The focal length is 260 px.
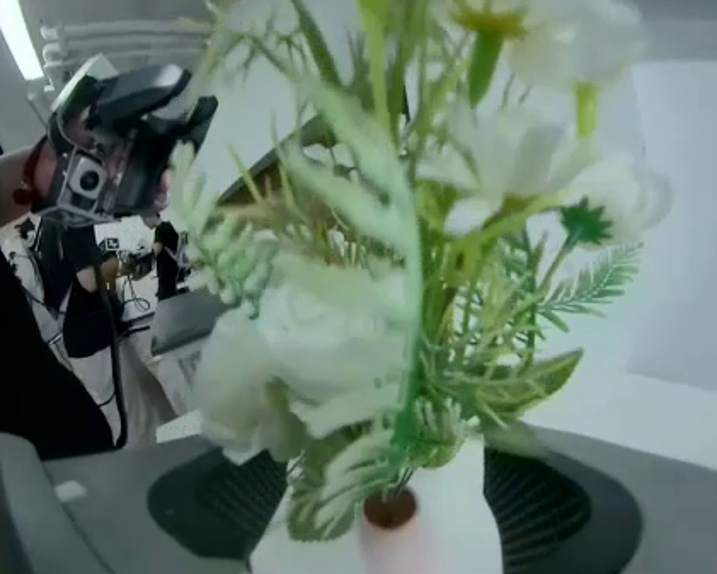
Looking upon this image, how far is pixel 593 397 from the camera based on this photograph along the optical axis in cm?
26.6

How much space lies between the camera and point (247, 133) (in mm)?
1144

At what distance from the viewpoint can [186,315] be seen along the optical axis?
112.7cm

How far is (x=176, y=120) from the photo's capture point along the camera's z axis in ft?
0.51

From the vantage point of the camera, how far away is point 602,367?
0.31m

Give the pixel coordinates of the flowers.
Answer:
(423,210)

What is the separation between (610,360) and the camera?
298 millimetres

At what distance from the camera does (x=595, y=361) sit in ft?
1.03

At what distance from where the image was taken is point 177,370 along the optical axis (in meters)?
0.82

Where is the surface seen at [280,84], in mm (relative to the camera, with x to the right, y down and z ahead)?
(-318, -792, 856)

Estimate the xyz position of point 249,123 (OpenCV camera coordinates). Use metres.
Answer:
(-0.537, -0.792, 1.105)
